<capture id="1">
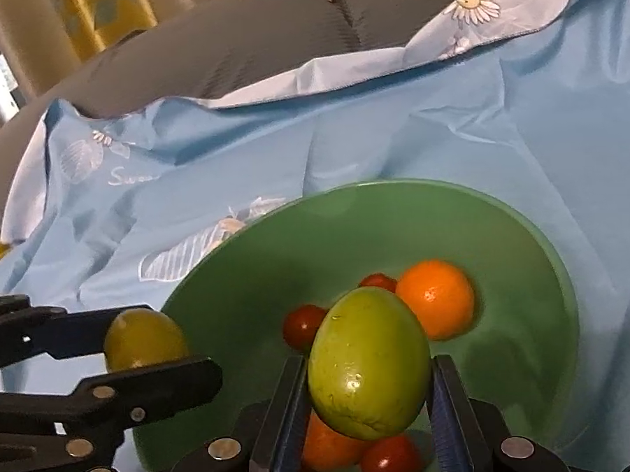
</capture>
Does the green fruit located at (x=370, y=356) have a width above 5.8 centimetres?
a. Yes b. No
b. No

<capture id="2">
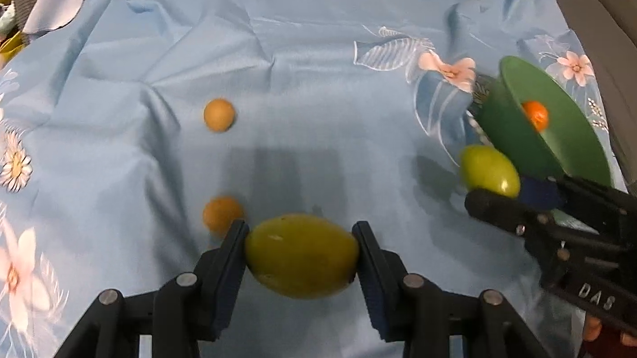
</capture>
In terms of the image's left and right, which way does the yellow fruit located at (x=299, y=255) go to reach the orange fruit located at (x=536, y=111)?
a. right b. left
a. right

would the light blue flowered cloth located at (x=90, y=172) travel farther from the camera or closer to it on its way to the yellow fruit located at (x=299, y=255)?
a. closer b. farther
a. closer

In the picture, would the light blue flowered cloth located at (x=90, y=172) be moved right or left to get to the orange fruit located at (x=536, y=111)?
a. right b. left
a. right

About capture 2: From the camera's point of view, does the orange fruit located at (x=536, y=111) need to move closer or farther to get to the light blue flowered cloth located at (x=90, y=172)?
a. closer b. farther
a. closer

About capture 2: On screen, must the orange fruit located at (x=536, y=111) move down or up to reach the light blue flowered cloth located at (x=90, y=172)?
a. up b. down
b. down

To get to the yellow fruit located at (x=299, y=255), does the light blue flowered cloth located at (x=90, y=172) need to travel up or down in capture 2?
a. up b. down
b. down

